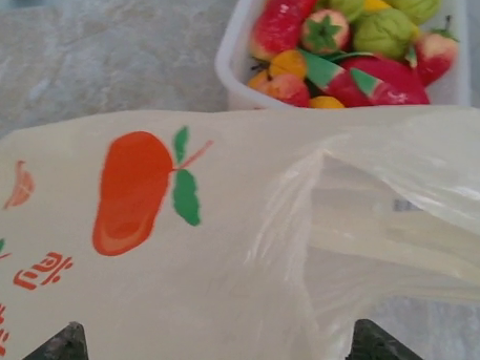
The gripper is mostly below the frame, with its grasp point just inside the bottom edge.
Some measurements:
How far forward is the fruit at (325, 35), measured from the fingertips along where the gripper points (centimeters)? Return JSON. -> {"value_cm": 42}
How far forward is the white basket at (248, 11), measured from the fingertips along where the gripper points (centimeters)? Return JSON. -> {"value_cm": 40}
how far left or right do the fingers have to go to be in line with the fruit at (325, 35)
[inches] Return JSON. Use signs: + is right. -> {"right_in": 5}
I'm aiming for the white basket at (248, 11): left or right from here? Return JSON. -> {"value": "right"}
